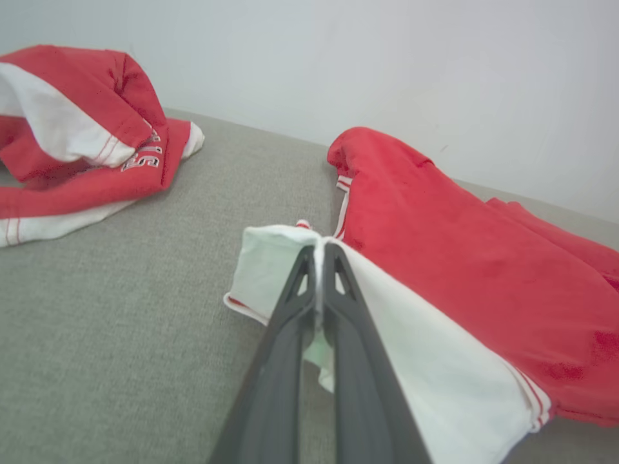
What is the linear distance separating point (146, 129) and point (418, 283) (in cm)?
23.9

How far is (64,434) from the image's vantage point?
12.8cm

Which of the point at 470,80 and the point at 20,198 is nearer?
the point at 20,198

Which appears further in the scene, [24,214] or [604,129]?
[604,129]

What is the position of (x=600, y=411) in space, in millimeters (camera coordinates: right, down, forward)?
(175, 108, 169)

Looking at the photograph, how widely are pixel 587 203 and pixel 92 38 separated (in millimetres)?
1014

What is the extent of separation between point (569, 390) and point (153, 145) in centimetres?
33.7

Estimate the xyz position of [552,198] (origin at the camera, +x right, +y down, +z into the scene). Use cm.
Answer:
(52.3, -7.3, 64.6)

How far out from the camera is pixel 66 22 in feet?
1.670

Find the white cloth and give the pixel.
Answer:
(457, 387)

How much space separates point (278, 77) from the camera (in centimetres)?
54.7

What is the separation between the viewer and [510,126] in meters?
0.576

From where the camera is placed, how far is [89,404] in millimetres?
138

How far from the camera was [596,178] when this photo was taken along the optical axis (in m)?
0.620

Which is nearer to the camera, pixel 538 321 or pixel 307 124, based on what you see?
pixel 538 321

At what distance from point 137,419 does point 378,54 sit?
1.899 feet

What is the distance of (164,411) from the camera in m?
0.141

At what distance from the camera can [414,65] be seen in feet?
1.739
